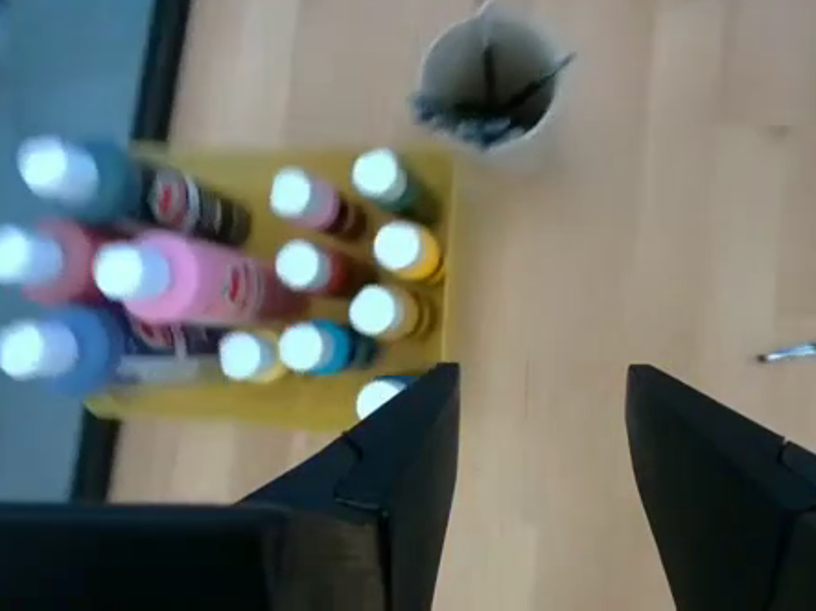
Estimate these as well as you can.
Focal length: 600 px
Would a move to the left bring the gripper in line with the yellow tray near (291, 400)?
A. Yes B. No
A. Yes
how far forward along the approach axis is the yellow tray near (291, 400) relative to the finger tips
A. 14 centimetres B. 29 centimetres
B. 29 centimetres
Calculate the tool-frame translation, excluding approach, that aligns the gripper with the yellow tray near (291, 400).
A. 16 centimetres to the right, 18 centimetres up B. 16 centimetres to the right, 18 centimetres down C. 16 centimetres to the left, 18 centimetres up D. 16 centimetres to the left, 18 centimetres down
D. 16 centimetres to the left, 18 centimetres down
